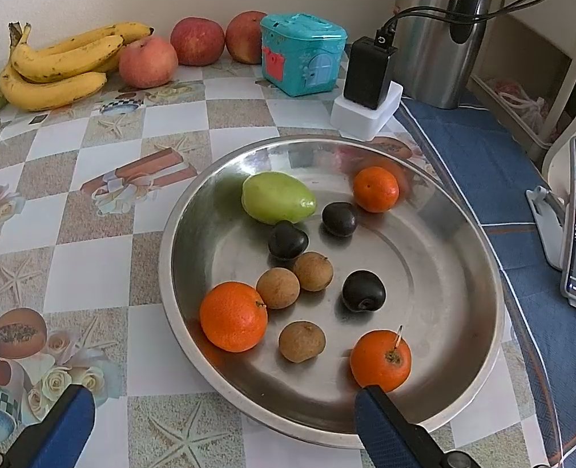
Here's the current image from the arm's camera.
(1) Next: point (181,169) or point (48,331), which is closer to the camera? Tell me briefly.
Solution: Depth-wise, of point (181,169) and point (48,331), the nearer is point (48,331).
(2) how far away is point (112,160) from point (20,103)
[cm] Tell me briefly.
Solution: distance from point (20,103) to point (112,160) is roughly 21.3 centimeters
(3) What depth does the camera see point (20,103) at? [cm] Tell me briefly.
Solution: From the lens, point (20,103) is about 33.9 centimeters away.
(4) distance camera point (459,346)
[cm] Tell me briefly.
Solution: The distance between the lens and point (459,346) is 21.0 centimeters.
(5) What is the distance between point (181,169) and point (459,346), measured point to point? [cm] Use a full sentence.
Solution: Measured in 3D, the distance from point (181,169) to point (459,346) is 26.1 centimeters.
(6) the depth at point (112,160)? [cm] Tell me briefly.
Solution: The camera depth at point (112,160) is 29.7 centimeters.
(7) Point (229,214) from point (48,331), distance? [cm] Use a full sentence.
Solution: Taking depth into account, point (229,214) and point (48,331) are 15.6 centimeters apart.
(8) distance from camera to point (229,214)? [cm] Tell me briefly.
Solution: The camera depth at point (229,214) is 25.8 centimeters.
